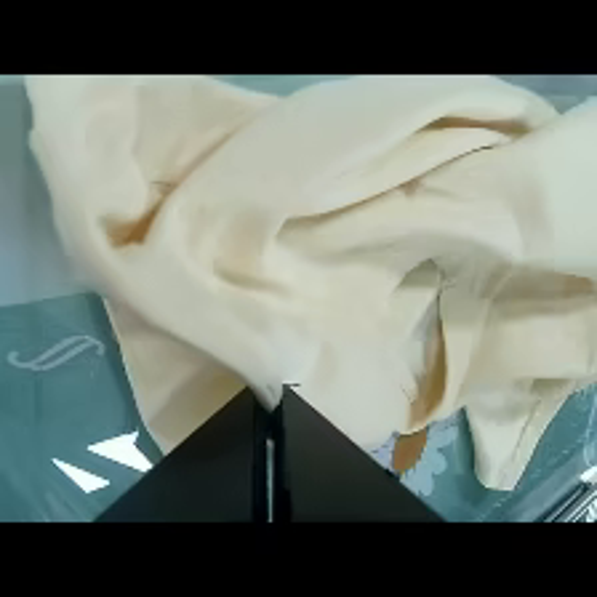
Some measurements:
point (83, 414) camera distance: 21.4 cm
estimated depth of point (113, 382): 21.9 cm
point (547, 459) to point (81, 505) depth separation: 36.4 cm
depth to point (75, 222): 18.4 cm
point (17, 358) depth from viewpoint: 19.1 cm
